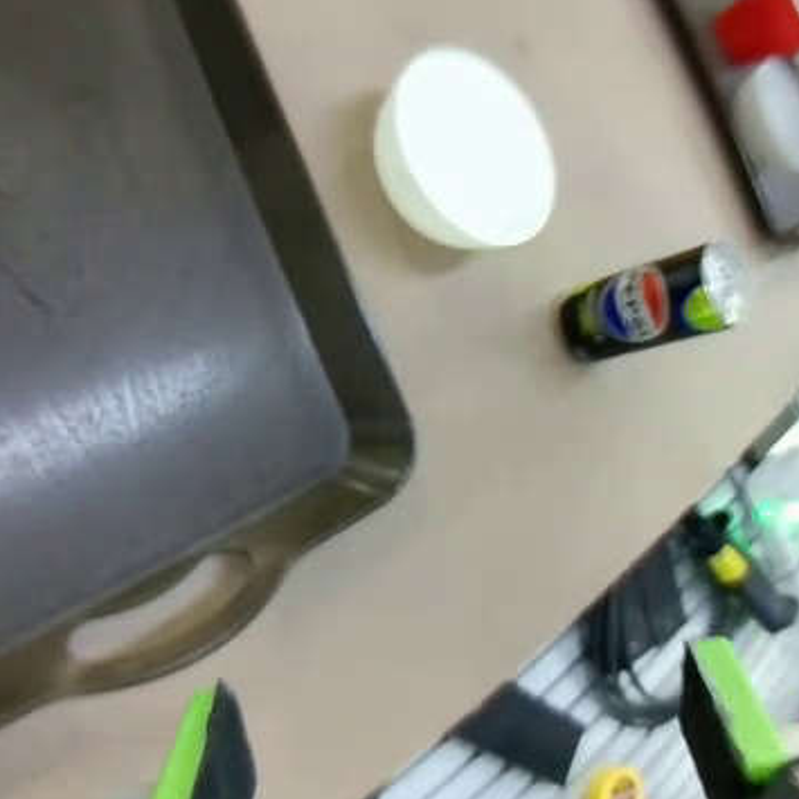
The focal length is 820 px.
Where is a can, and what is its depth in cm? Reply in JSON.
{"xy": [685, 295], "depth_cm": 42.5}
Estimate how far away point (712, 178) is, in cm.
67.6
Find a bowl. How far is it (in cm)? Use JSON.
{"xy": [460, 140], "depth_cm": 42.3}
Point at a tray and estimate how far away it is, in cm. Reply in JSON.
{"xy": [46, 358], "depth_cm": 30.6}
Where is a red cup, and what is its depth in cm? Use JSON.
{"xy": [791, 14], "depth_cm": 67.3}
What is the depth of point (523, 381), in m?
0.47
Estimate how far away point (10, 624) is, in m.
0.28
